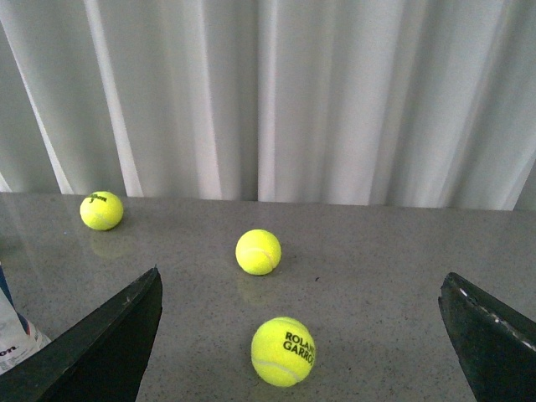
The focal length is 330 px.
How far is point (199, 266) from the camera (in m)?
0.52
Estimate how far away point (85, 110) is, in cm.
63.9
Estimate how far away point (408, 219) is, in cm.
65.1
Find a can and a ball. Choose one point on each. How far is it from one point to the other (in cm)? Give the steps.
Can: pixel (13, 335), depth ≈ 29.6 cm
Ball: pixel (285, 351), depth ≈ 32.8 cm
Difference across the image ≈ 24.6 cm
Depth difference = 32.8 - 29.6 = 3.2 cm
Total distance = √(difference across the image² + depth difference²) = √(24.6² + 3.2²) = 24.8 cm
